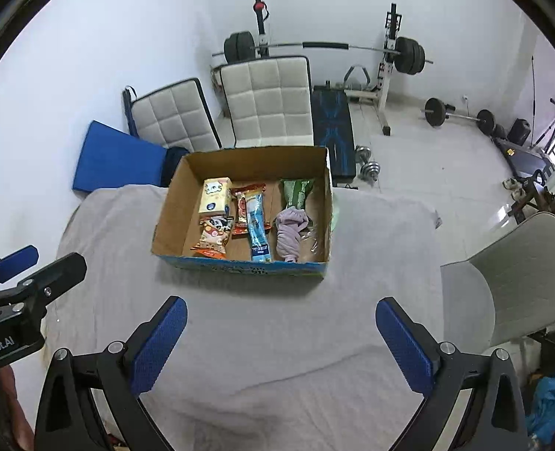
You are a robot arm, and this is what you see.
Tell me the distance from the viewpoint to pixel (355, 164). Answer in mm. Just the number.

1320

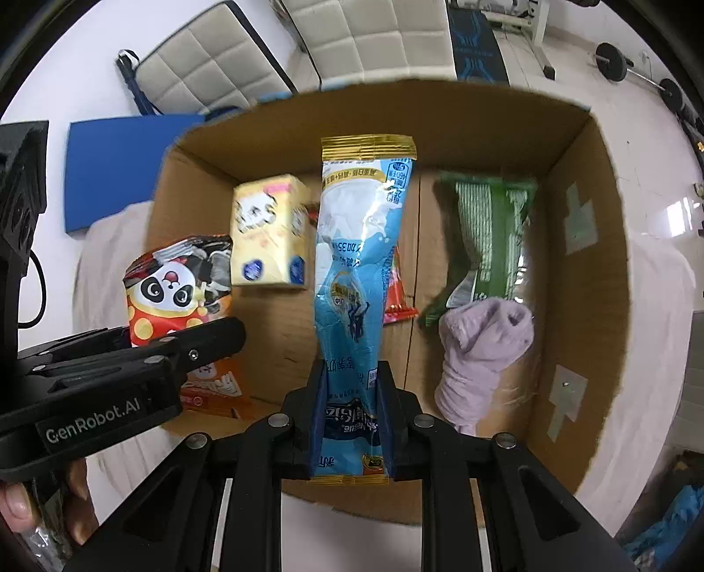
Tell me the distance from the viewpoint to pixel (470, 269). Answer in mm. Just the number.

170

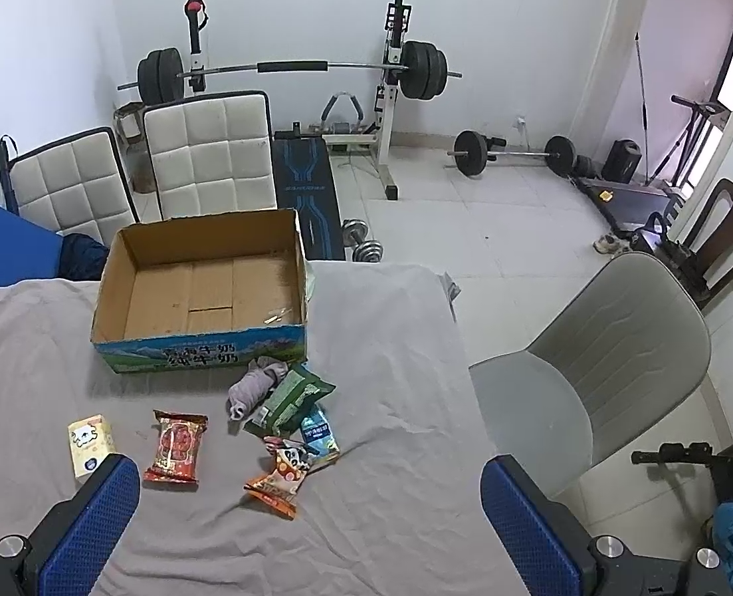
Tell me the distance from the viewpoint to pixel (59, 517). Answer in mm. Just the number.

67

